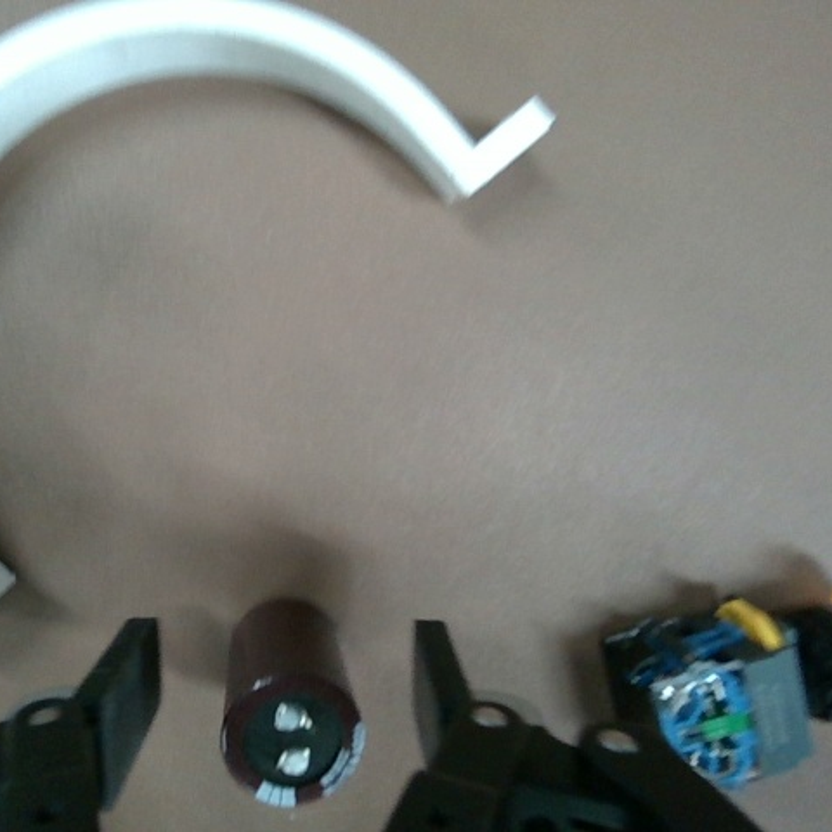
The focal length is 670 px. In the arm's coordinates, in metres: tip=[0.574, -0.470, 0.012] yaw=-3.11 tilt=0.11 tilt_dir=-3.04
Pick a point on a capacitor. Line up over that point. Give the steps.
Capacitor: at (292, 732)
Where the gripper would land: (283, 677)
Offset right in the picture ≈ 0.001 m
Offset up in the picture ≈ 0.002 m
Picture right, in the arm's axes = (cos(yaw), sin(yaw)) = (cos(-3.11), sin(-3.11)) = (-1.000, -0.032)
Picture up, in the arm's axes = (-sin(yaw), cos(yaw)) = (0.032, -1.000)
Move = offset right · picture right + offset up · picture up = 0.001 · (-1.000, -0.032) + 0.002 · (0.032, -1.000) = (-0.001, -0.002) m
Goal = tip + move = (0.574, -0.470) + (-0.001, -0.002) = (0.573, -0.472) m
Length of the move = √((-0.001)² + (-0.002)²) = 0.002 m
Lined up already (within 0.02 m)? 0.002 < 0.02, so yes
